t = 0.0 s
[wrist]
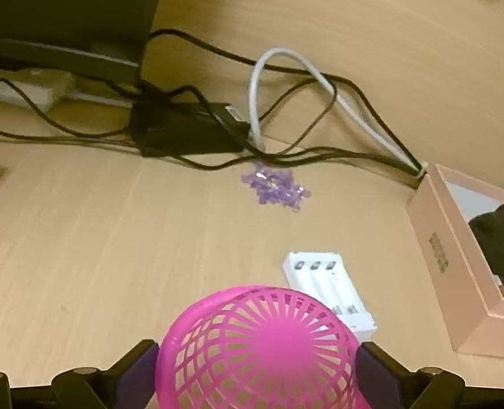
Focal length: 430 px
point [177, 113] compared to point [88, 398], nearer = Point [88, 398]
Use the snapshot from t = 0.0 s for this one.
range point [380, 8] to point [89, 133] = 31.0 cm
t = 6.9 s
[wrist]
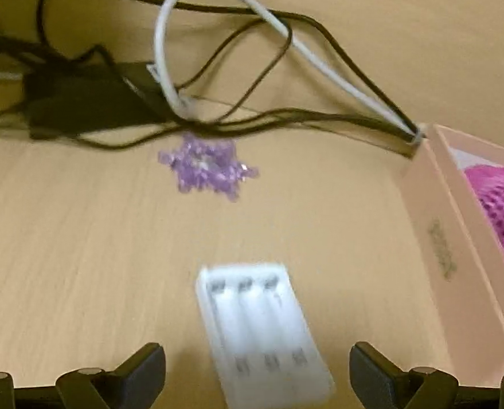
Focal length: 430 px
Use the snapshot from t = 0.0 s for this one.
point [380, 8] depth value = 38.8 cm
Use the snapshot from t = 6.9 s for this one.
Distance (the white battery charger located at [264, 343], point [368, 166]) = 21.3 cm
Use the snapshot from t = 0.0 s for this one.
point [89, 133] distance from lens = 38.8 cm
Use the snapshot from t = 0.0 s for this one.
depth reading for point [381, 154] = 49.0 cm
